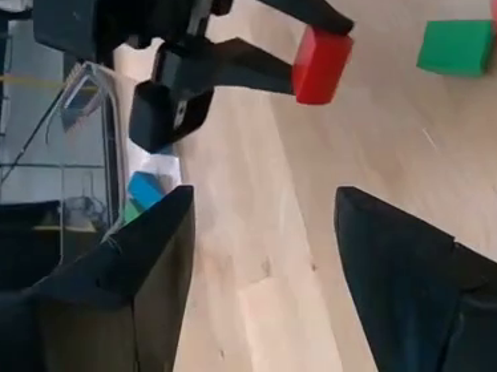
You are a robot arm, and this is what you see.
Query: Would shoving the green block at column 456, row 51 rightward bring it closer to the middle of the picture? Format: JSON
Result: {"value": "no"}
Query: An arrow in the image starts at the small red half-round block at column 326, row 48 and ends at the green block at column 456, row 51. Ignoring vertical movement, which way does it point, right or left? Format: JSON
Result: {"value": "right"}
